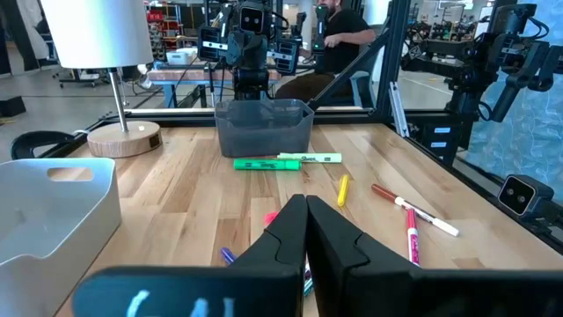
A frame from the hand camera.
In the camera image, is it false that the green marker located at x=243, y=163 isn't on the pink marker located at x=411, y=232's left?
Yes.
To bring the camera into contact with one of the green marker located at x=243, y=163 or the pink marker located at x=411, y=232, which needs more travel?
The green marker.
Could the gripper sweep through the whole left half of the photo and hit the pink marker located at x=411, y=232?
No.
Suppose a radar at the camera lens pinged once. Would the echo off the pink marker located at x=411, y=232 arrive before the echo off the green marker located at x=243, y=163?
Yes.
